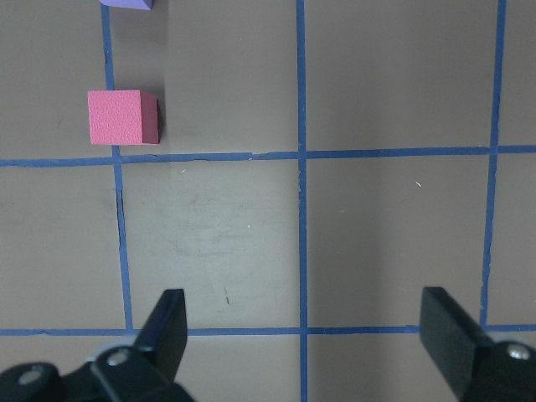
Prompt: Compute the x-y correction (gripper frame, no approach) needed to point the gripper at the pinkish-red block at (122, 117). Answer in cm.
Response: Go 19.0 cm to the left and 7.1 cm up.

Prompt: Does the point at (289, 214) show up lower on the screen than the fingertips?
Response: No.

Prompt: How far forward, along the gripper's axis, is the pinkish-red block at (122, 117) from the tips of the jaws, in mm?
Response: Estimated 299 mm.

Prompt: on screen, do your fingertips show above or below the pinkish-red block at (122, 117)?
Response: The fingertips appear below the pinkish-red block at (122, 117) in the frame.

